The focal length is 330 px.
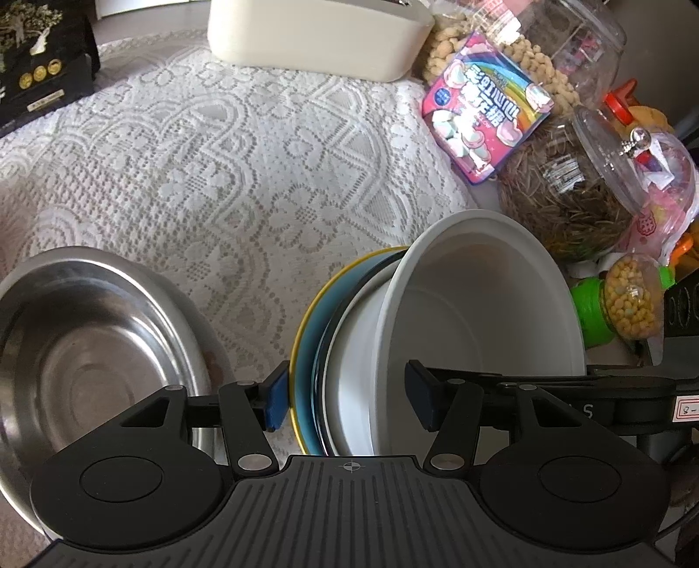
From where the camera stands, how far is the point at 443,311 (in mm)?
192

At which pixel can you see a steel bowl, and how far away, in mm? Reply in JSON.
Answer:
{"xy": [88, 349], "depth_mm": 162}

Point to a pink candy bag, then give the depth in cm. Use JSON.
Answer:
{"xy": [485, 104], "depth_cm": 28.6}

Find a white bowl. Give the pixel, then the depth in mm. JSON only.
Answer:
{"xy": [480, 315], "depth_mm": 191}

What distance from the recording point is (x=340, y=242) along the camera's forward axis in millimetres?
256

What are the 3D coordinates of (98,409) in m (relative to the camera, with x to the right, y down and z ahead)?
(-0.166, 0.079, 0.156)

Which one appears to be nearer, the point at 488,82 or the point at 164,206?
the point at 164,206

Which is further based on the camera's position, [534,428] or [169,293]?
[169,293]

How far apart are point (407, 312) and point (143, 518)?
16.2cm

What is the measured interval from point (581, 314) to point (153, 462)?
35.7cm

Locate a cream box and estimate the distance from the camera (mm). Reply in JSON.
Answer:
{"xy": [318, 34], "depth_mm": 257}

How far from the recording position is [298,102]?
292 millimetres

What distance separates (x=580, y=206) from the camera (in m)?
0.243

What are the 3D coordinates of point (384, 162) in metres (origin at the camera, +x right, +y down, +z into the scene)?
(0.032, -0.121, 0.298)

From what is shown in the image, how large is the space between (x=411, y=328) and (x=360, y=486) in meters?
0.133

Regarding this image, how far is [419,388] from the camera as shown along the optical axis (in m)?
0.115

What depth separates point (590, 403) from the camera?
9.4cm

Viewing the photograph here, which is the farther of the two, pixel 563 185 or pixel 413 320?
pixel 563 185

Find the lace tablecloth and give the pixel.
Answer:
(227, 166)

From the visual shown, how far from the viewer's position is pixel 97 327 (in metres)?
0.166

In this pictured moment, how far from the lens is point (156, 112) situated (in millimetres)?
239

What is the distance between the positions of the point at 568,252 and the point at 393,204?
0.191 m
